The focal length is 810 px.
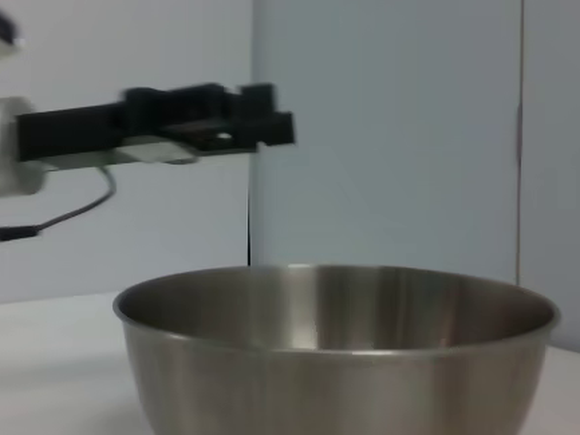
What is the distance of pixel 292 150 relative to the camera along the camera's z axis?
100.6 cm

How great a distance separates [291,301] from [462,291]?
114 mm

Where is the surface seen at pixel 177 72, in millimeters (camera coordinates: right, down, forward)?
(-136, -175, 969)

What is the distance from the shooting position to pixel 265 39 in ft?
3.38

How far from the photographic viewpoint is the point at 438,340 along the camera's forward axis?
50.1 cm

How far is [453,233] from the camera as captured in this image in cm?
80.3

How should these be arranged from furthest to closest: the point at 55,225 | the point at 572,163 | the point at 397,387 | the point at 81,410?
the point at 55,225
the point at 572,163
the point at 81,410
the point at 397,387

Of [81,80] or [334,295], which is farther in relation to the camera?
[81,80]

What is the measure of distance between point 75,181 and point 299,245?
0.28 meters

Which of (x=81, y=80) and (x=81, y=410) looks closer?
(x=81, y=410)

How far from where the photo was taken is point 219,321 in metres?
0.52

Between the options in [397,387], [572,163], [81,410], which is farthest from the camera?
[572,163]

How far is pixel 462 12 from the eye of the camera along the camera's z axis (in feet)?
2.53

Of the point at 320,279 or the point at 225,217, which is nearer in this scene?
the point at 320,279

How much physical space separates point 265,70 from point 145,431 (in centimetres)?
63.7

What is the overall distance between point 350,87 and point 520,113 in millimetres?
233

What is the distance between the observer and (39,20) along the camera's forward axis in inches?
33.42

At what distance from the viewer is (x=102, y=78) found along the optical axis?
90.4 centimetres

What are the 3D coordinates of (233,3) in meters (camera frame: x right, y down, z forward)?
(-0.071, -0.269, 1.009)

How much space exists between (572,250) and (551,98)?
5.13 inches

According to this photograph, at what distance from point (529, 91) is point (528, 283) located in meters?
0.17

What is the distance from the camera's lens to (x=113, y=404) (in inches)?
21.02

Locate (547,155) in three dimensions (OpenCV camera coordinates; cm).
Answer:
(22.0, -5.3, 70.9)
